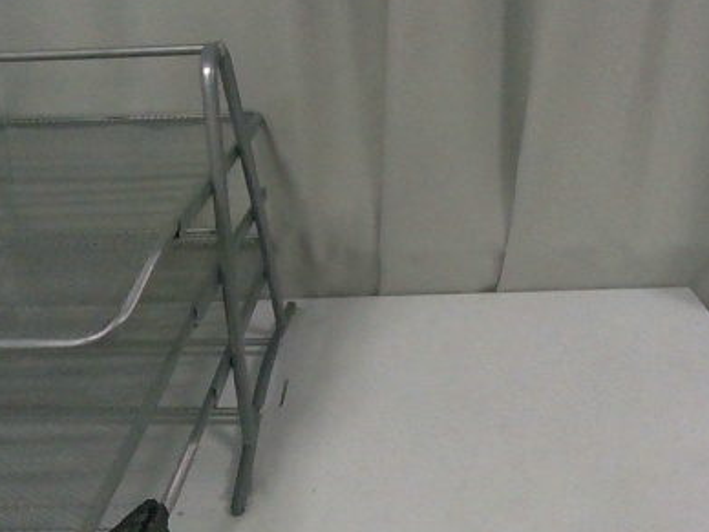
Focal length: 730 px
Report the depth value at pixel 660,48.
Approximately 62.1 cm.
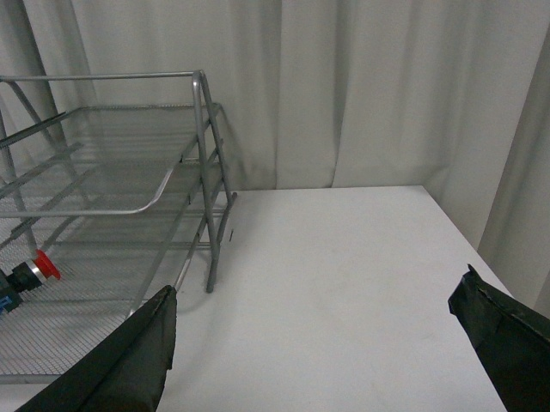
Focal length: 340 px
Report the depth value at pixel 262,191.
Approximately 73.1 cm.
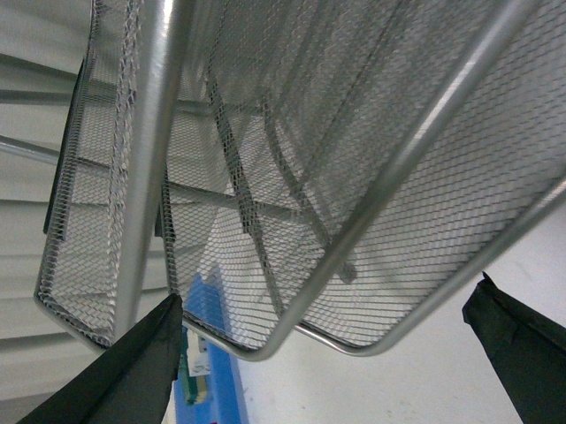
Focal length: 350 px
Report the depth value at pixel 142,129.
Approximately 8.8 cm.
